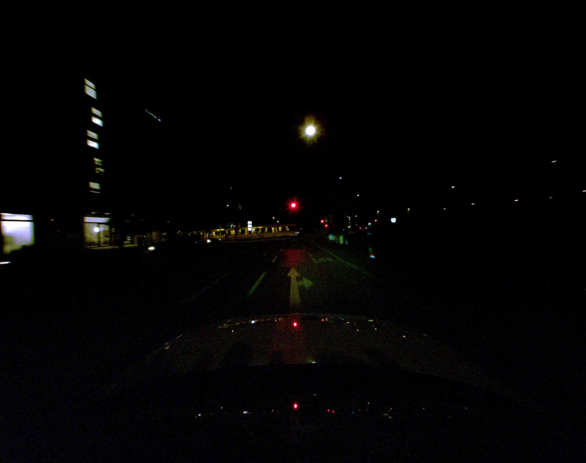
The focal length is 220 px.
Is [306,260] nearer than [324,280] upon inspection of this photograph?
No

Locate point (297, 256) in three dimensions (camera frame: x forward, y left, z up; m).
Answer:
(13.79, -0.02, -1.60)

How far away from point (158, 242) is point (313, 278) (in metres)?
28.4

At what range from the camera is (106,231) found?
25966 mm

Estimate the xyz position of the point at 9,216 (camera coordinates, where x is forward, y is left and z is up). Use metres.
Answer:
(20.39, 26.70, 1.26)

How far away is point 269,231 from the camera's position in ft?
183

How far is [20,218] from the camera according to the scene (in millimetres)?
20369

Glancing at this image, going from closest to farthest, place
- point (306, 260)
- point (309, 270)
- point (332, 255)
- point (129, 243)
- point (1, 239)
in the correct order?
1. point (309, 270)
2. point (306, 260)
3. point (332, 255)
4. point (1, 239)
5. point (129, 243)

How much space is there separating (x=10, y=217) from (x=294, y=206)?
31.3 metres

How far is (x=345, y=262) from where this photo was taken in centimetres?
1024

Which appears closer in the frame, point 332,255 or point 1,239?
point 332,255

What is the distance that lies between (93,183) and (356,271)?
3072cm

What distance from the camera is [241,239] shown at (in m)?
56.3

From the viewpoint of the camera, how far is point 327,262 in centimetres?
1060

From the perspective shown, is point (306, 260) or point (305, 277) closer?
point (305, 277)

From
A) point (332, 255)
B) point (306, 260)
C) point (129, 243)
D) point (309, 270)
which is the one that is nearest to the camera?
point (309, 270)

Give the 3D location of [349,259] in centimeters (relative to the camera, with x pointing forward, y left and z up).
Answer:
(1060, -252, -139)

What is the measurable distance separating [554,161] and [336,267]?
2097 inches

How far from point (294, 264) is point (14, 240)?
82.5 ft

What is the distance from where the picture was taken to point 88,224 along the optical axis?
2402 cm

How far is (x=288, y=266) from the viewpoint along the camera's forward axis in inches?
378

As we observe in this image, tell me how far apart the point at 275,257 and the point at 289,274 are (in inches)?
211

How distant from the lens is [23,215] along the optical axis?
2025 cm
